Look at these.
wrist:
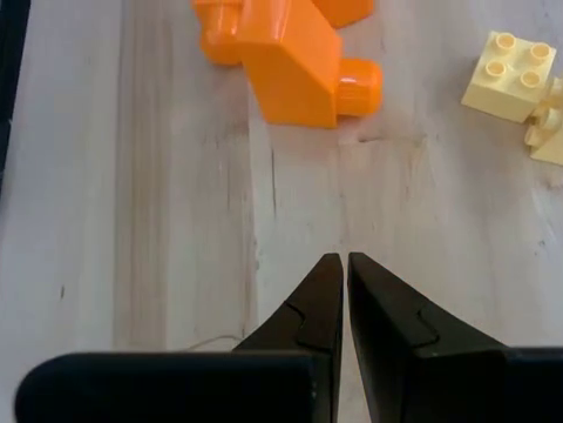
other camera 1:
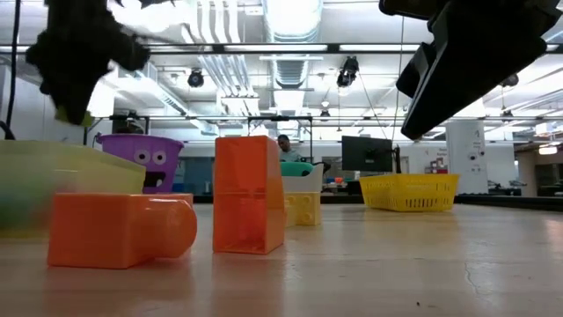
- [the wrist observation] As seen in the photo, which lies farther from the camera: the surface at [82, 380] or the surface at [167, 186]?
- Probably the surface at [167, 186].
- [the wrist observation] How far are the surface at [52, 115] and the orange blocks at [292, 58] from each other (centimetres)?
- Straight line: 15.8 centimetres.
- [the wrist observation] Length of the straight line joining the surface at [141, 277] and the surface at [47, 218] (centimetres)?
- 6.5 centimetres or so.
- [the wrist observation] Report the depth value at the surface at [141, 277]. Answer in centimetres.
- I'd say 19.3 centimetres.
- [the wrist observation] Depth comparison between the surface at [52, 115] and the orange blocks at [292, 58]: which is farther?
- The surface at [52, 115] is the more distant one.
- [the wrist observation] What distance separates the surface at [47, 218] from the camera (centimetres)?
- Roughly 21.2 centimetres from the viewpoint.
